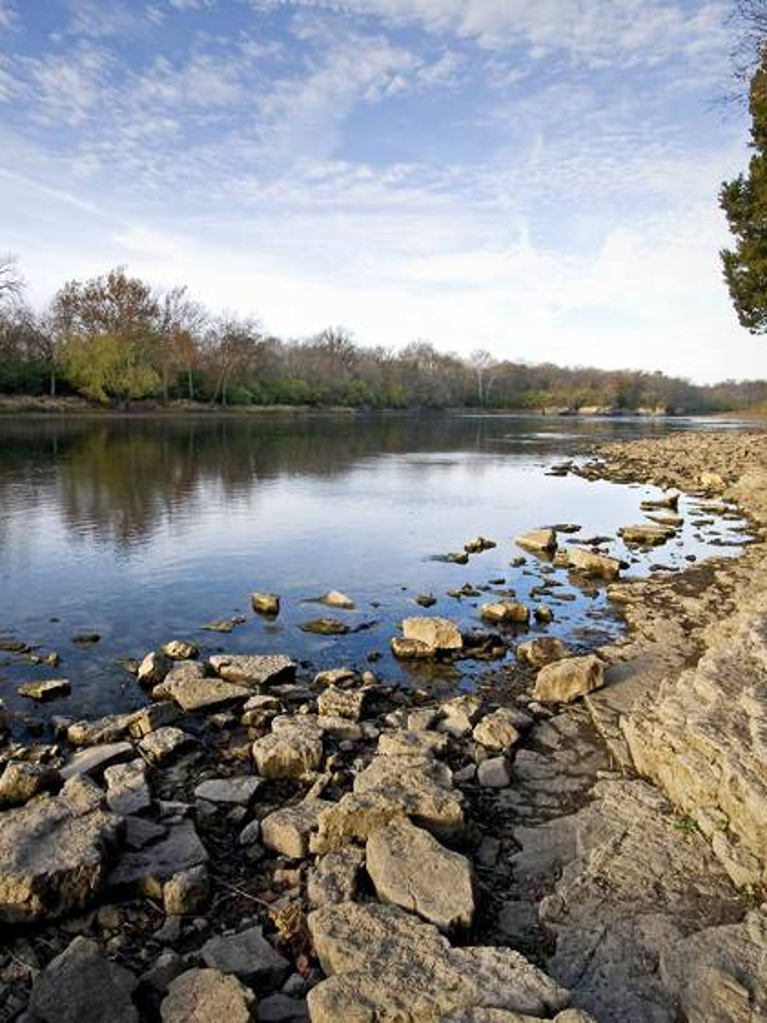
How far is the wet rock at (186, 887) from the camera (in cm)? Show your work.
Edges: (189, 868), (188, 914)
Actual size ≈ 28.1 cm
Apparent size = √((189 - 188)² + (914 - 868)²) = 46 px
Focal length ≈ 670 px
Distance from the camera = focal length · actual size / apparent size = 670 · 28.1 / 46 = 409.3 cm
